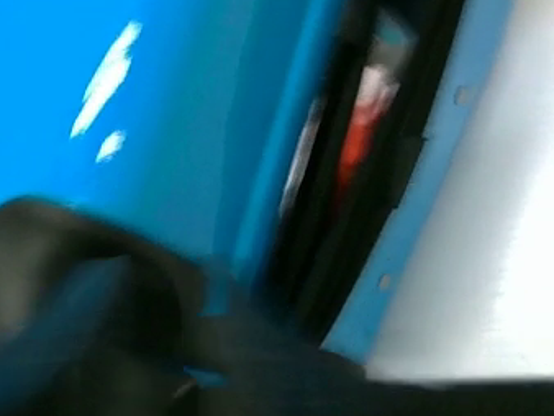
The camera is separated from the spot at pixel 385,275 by 0.312 metres.
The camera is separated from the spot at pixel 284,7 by 0.226 metres.
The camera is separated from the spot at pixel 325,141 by 0.245 metres.
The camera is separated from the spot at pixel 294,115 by 0.231 metres.
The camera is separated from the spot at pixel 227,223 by 0.210 metres.
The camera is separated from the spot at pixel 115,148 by 0.183 metres.
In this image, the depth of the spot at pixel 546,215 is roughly 0.332 metres.
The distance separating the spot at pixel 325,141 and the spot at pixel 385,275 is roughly 0.093 metres.
